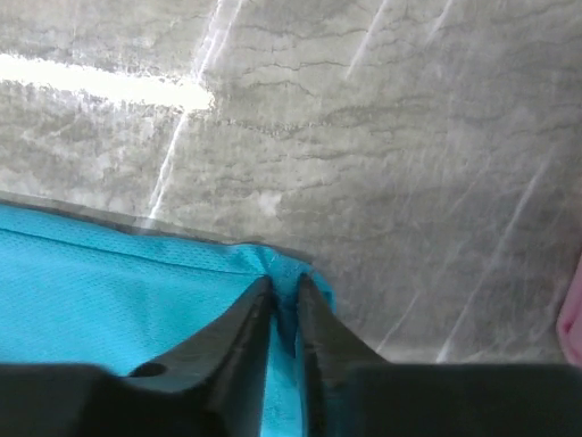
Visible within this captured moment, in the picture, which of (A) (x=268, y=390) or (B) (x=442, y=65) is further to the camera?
(A) (x=268, y=390)

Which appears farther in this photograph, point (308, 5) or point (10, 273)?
point (10, 273)

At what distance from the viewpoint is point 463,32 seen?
0.132 meters

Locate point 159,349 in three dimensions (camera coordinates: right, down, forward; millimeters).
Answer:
(-48, 49, 164)

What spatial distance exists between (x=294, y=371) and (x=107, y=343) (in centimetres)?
7.0

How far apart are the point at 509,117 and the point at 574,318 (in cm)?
6.9

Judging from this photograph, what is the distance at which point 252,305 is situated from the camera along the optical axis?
11.6 cm

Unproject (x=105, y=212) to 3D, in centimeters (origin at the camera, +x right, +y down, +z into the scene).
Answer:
(-6.4, -0.2, 15.4)

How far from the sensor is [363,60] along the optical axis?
136 mm

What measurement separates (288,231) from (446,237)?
0.053 metres

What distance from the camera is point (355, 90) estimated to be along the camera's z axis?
13.8cm

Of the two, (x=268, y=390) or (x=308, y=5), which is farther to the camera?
(x=268, y=390)

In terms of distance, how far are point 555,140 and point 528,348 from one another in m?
0.074

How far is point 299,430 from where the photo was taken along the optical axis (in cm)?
16.7

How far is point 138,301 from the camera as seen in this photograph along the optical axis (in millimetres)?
158

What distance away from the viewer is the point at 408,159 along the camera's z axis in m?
0.143

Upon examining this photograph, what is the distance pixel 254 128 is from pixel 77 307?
91mm

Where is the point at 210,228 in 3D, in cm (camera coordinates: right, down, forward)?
(-2.7, 0.3, 15.3)

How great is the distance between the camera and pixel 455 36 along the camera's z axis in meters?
0.133

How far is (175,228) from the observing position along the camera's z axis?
154 millimetres

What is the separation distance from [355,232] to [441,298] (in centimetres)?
3.9
